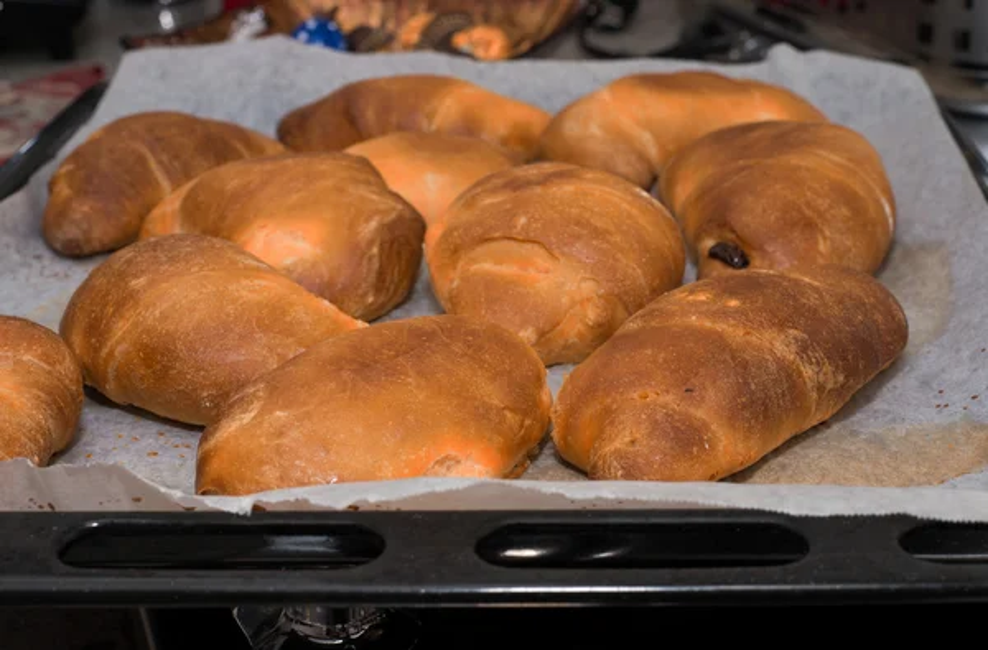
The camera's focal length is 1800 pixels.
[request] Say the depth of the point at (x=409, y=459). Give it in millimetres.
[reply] 618
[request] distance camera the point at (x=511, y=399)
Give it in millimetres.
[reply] 651
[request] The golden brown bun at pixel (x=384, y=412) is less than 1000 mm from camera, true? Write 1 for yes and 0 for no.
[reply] 1
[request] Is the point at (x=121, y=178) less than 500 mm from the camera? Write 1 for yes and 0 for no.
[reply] 0
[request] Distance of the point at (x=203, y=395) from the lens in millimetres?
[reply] 682
